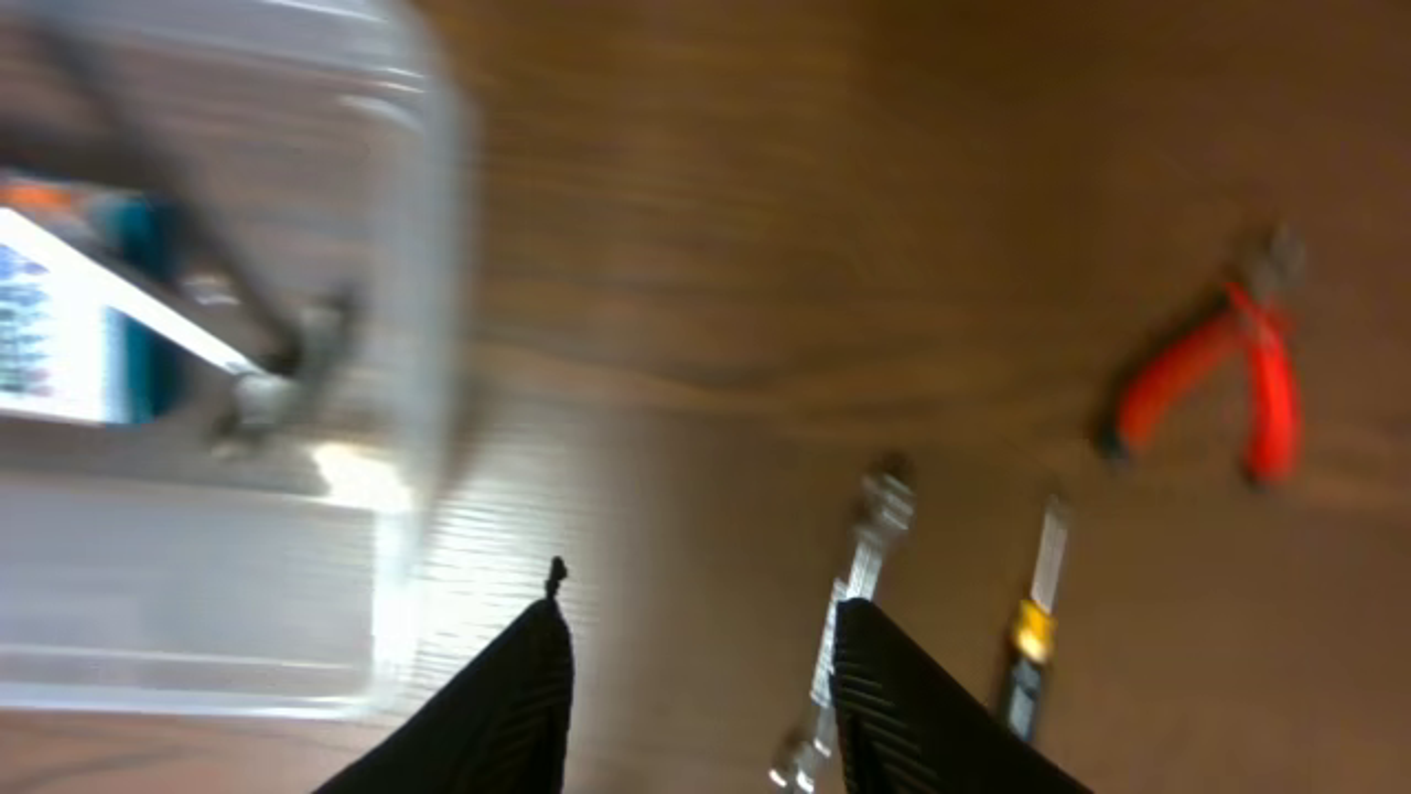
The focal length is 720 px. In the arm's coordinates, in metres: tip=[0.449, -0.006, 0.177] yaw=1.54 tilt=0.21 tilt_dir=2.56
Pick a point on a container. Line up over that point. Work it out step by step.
Container: at (208, 596)
Going straight down, the gripper lands at: (648, 362)
Error right in the image ≈ -0.179 m
Error up in the image ≈ -0.096 m
Image right, in the arm's axes = (cos(yaw), sin(yaw)) = (cos(1.54), sin(1.54)) = (0.031, 1.000)
Image up, in the arm's axes = (-sin(yaw), cos(yaw)) = (-1.000, 0.031)
Move = error right · image right + error up · image up = -0.179 · (0.031, 1.000) + (-0.096) · (-1.000, 0.031) = (0.090, -0.182) m
Goal = tip + move = (0.449, -0.006) + (0.090, -0.182) = (0.539, -0.188) m
Distance to move = √(0.090² + (-0.182)²) = 0.203 m
Lined up to begin with (within 0.02 m)? 0.203 ≥ 0.02, so no
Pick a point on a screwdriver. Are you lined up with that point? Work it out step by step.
Screwdriver: at (1030, 640)
Going straight down, the gripper lands at: (648, 362)
Error right in the image ≈ 0.166 m
Error up in the image ≈ -0.124 m
Image right, in the arm's axes = (cos(yaw), sin(yaw)) = (cos(1.54), sin(1.54)) = (0.031, 1.000)
Image up, in the arm's axes = (-sin(yaw), cos(yaw)) = (-1.000, 0.031)
Move = error right · image right + error up · image up = 0.166 · (0.031, 1.000) + (-0.124) · (-1.000, 0.031) = (0.129, 0.162) m
Goal = tip + move = (0.449, -0.006) + (0.129, 0.162) = (0.578, 0.156) m
Distance to move = √(0.129² + 0.162²) = 0.207 m
Lined up (within 0.02 m)? 0.207 ≥ 0.02, so no
